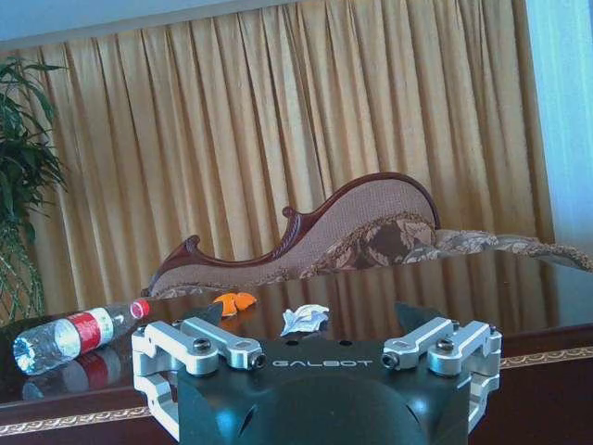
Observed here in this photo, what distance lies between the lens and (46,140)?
2542 mm

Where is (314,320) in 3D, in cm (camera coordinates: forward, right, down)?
(51.9, 3.1, 13.7)

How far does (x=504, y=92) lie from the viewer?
2.503 metres

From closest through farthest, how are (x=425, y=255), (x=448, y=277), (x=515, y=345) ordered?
(x=515, y=345)
(x=448, y=277)
(x=425, y=255)

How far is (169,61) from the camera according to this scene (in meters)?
2.522

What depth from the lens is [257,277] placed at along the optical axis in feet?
6.428

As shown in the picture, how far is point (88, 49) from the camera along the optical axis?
2526mm

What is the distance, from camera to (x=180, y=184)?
2572 mm

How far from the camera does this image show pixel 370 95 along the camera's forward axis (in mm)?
2530

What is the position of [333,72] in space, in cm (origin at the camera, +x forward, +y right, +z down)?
(253.8, 28.4, -106.6)

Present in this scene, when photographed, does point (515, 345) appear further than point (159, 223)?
No

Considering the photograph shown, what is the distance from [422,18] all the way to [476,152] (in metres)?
1.004

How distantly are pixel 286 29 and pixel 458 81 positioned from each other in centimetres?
123.8

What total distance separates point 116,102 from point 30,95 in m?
0.566

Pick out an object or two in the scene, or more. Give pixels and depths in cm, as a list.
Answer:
- bottle (69, 336): 52.3 cm

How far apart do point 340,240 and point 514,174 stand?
1.565 metres

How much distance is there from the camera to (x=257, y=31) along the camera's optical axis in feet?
8.160

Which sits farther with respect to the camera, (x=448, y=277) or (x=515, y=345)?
(x=448, y=277)
